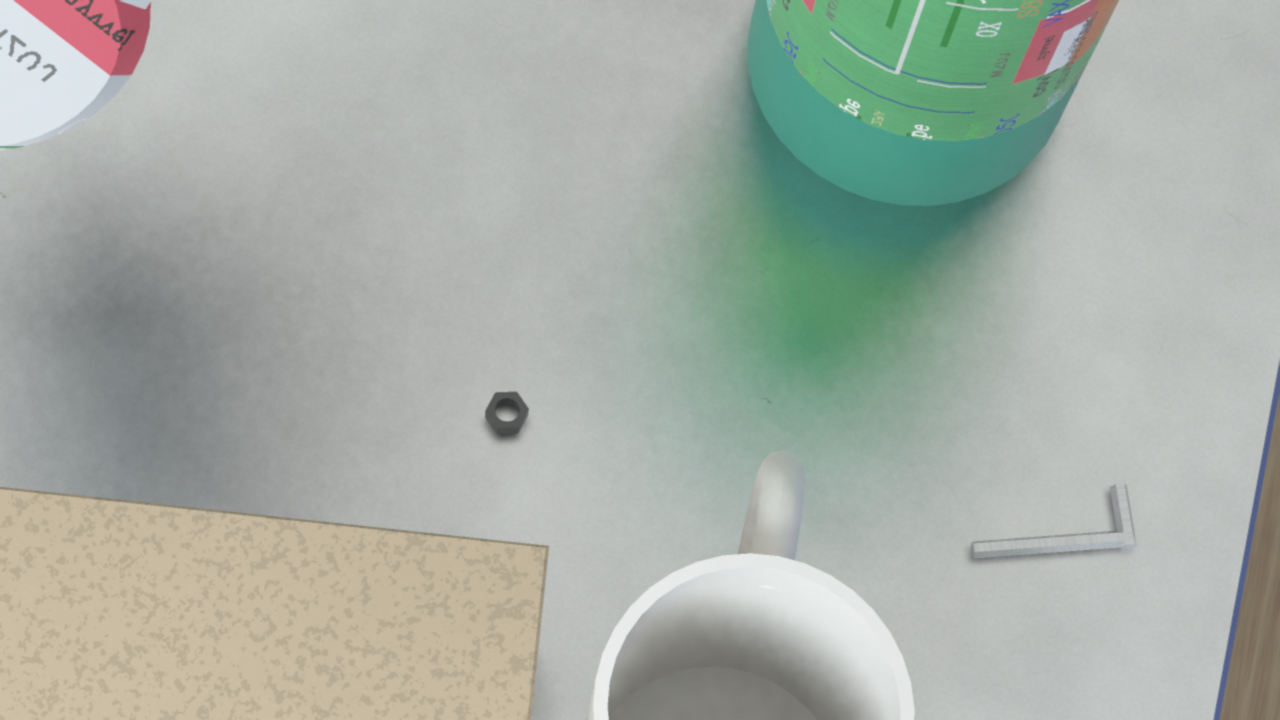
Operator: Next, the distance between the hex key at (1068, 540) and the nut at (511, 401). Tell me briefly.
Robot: The distance is about 14.5 cm.
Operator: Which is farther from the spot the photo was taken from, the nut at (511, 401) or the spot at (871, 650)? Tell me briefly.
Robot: That would be the nut at (511, 401).
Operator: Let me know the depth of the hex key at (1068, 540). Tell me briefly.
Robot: It's roughly 70.1 cm from the lens.
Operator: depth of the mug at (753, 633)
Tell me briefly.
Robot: Maybe 65.1 cm.
